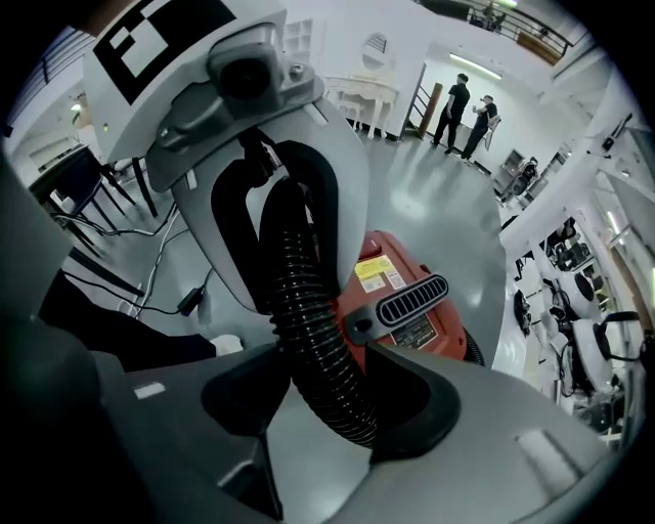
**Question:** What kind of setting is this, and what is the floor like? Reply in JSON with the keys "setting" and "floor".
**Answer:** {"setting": "a large indoor room with white walls", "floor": "smooth, shiny and grey"}

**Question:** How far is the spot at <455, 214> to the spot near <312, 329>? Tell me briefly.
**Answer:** Straight-line distance, the spot at <455, 214> to the spot near <312, 329>: 1534mm.

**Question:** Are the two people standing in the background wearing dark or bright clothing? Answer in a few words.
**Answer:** Dark clothing

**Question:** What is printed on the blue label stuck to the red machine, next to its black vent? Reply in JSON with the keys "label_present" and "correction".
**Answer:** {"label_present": false, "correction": "The label on the red machine is yellow and white, not blue."}

